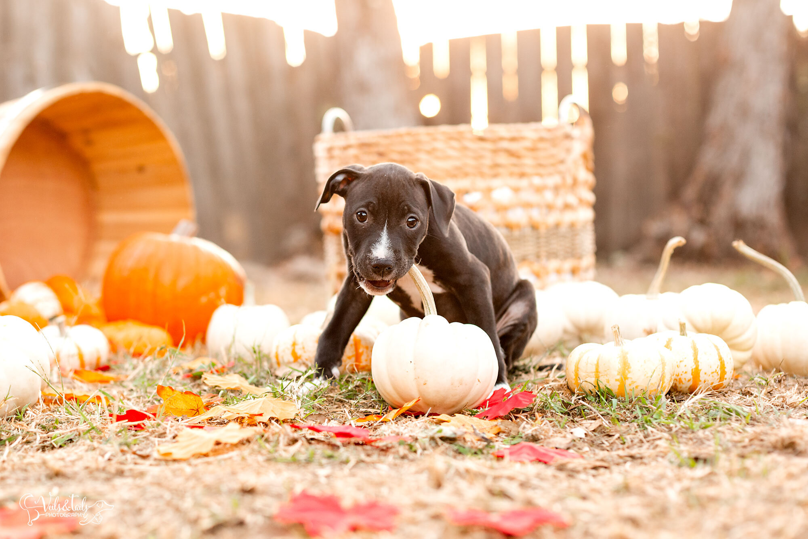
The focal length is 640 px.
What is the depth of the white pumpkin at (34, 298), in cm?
373.4
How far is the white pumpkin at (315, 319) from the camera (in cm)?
329.5
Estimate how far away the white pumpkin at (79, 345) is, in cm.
311.5
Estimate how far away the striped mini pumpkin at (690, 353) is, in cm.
243.0
